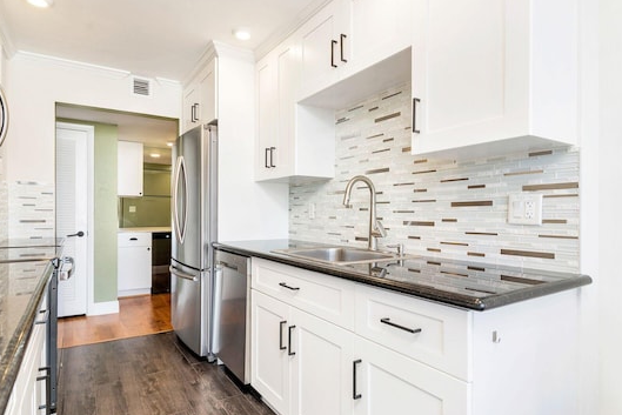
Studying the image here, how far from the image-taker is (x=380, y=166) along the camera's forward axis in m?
2.18

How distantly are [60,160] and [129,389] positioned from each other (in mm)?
2563

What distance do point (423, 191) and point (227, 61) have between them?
5.91 ft

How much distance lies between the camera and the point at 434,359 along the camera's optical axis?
43.1 inches

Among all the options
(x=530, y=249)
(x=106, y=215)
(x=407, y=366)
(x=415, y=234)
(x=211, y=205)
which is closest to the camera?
(x=407, y=366)

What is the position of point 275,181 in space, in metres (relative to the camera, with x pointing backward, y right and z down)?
(-2.88, -0.28, -0.20)

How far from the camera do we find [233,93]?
2.82 meters

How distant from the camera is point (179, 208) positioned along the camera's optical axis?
119 inches

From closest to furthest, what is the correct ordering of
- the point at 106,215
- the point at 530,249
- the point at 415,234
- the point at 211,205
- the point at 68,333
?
the point at 530,249 < the point at 415,234 < the point at 211,205 < the point at 68,333 < the point at 106,215

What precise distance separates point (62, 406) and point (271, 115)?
2.16 metres

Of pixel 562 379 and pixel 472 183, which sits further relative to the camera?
pixel 472 183

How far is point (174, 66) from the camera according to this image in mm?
3111

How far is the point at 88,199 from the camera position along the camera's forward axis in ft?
12.5

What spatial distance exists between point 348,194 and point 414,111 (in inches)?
26.5

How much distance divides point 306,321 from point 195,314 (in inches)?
52.5

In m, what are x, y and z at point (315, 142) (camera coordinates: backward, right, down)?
(-2.49, 0.03, -0.43)

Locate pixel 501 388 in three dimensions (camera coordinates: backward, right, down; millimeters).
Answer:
(-1093, 542, 517)

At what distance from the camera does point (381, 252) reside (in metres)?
2.07

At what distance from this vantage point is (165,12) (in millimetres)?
2277

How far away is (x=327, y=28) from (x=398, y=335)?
1.66 m

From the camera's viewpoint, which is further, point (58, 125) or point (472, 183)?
point (58, 125)

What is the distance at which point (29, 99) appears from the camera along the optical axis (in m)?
2.84

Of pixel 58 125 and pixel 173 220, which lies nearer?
pixel 173 220
